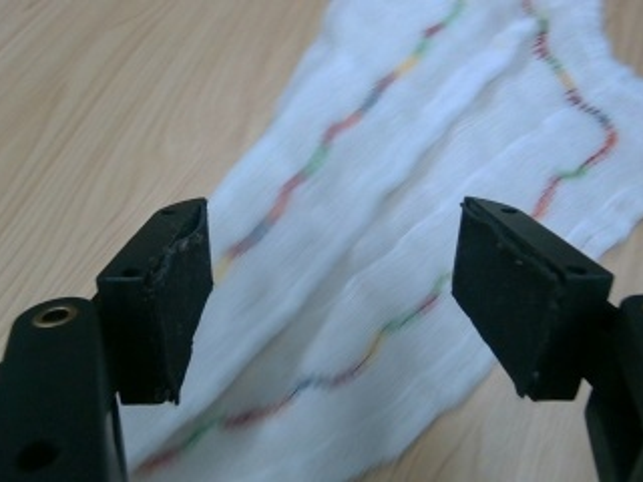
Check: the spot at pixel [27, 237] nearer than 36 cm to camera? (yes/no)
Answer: yes
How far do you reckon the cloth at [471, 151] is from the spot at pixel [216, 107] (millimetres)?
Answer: I'd say 115 mm.
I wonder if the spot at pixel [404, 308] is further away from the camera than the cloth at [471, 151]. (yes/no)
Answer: no
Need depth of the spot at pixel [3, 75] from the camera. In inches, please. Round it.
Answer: 9 in or so.
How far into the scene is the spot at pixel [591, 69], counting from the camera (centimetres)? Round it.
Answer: I'd estimate 19 cm.
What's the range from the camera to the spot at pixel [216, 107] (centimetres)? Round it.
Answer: Looks like 20 cm.
